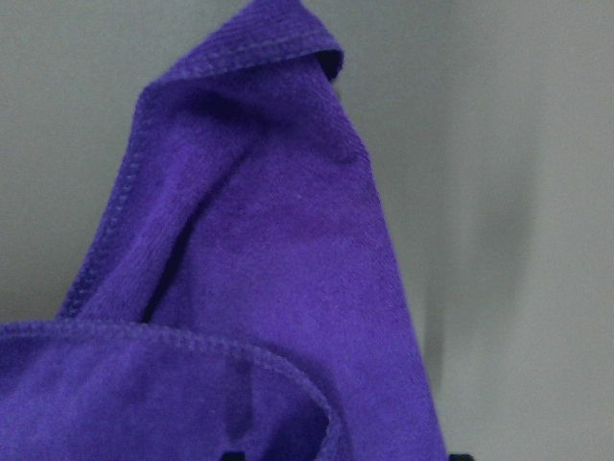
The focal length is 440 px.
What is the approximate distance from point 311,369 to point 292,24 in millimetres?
113

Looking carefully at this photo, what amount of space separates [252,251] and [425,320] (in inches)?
2.97

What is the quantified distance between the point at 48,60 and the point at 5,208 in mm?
54

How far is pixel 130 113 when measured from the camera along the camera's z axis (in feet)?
0.51

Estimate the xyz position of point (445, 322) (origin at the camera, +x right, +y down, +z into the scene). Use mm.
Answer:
(55, 37, 178)

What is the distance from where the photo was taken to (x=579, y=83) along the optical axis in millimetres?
167

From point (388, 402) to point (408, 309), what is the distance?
0.118 feet

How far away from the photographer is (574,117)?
0.554ft

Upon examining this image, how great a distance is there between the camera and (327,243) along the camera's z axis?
156 millimetres

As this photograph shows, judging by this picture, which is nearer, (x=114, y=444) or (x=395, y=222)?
(x=114, y=444)

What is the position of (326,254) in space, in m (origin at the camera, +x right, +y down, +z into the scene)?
(0.006, 0.009, 0.156)

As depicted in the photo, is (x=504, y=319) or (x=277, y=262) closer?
(x=277, y=262)

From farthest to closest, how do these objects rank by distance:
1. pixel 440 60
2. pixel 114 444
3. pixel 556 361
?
pixel 556 361, pixel 440 60, pixel 114 444

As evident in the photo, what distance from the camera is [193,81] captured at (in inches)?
5.13

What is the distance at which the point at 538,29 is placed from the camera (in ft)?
0.53

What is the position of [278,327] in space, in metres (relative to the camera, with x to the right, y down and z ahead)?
(-0.010, 0.035, 0.157)

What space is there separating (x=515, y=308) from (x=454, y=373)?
36mm

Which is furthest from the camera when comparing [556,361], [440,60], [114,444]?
[556,361]

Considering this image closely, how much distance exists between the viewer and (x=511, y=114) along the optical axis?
0.17 meters

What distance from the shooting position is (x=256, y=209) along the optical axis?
15.5 centimetres

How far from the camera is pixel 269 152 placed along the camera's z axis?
0.15 m

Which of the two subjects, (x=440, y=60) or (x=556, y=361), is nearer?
(x=440, y=60)

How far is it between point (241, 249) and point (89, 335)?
0.06 metres
